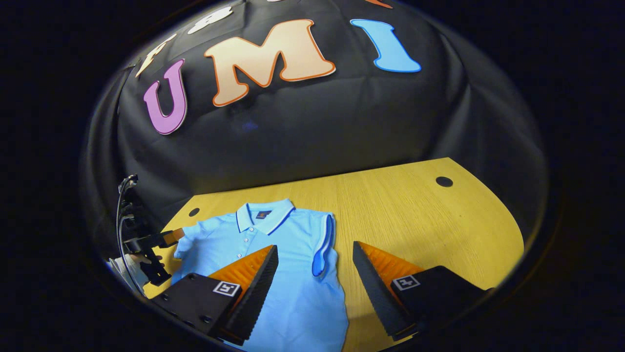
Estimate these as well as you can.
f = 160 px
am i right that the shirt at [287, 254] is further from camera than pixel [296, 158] no
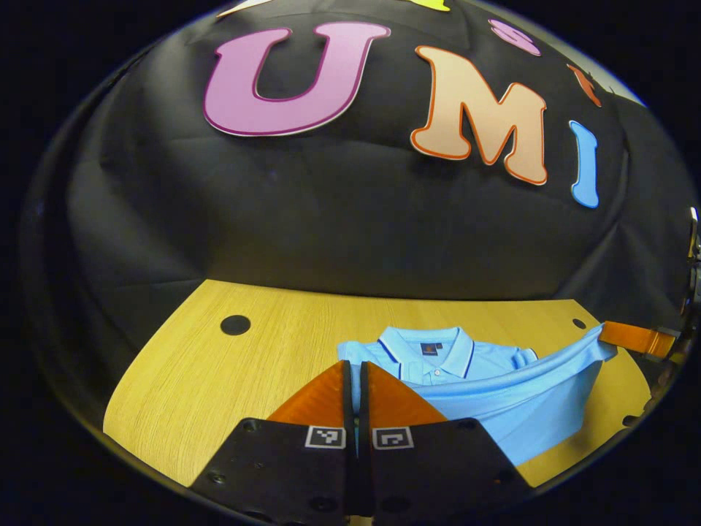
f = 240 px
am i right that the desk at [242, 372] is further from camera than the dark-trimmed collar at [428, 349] no
